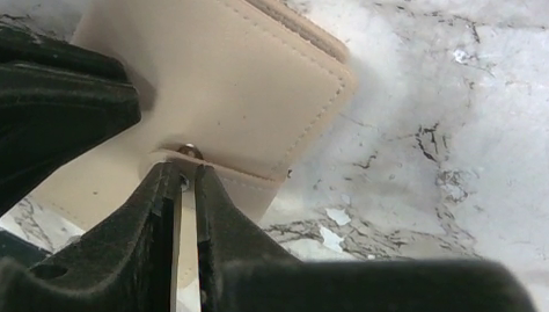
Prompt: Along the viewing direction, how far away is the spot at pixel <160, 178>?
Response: From the lens, the spot at pixel <160, 178> is about 12.8 cm away.

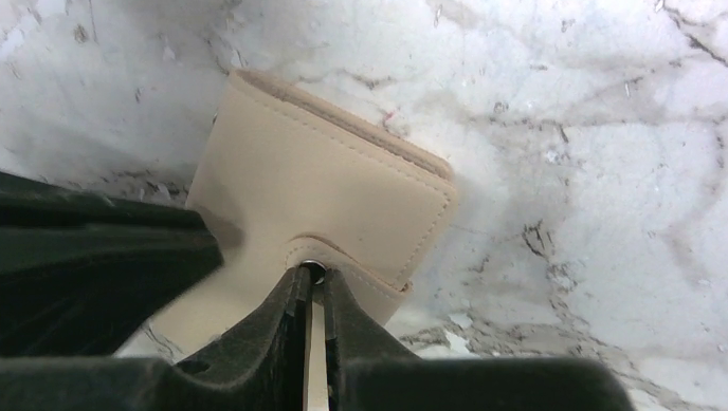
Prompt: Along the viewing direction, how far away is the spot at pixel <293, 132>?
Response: From the lens, the spot at pixel <293, 132> is about 13.6 cm away.

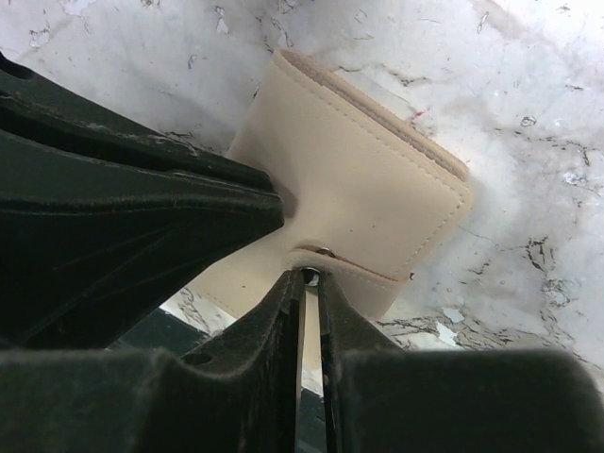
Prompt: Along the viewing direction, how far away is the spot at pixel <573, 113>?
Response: From the lens, the spot at pixel <573, 113> is about 11.5 cm away.

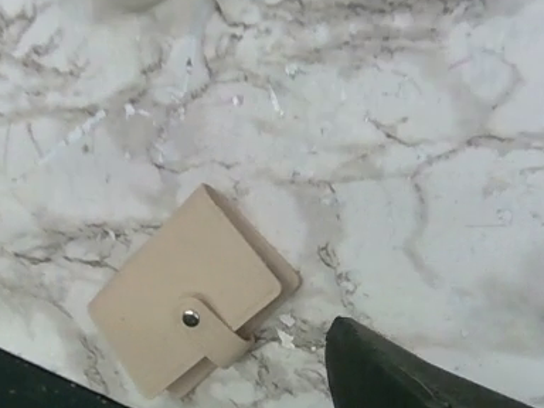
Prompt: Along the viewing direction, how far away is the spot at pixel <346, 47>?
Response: From the lens, the spot at pixel <346, 47> is about 33.6 cm away.

